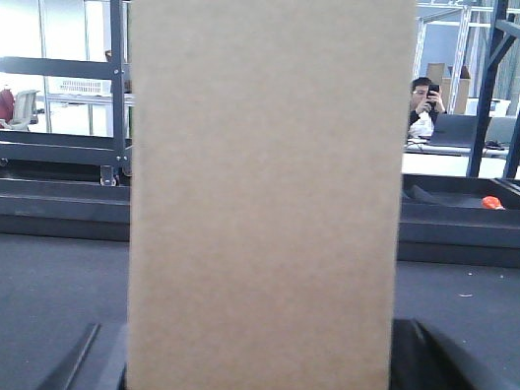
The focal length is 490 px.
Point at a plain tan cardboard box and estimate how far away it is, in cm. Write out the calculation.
Location: (271, 122)
Edge pixels: (132, 234), (395, 238)
Span in the image = sqrt((395 - 132)^2 + (238 - 234)^2) = 263 px
Real span ≈ 4.9 cm
Depth = focal length * real span / span in the image = 490 * 4.9 / 263 = 9.1 cm
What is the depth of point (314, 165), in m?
0.089
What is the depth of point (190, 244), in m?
0.091
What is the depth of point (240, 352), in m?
0.092
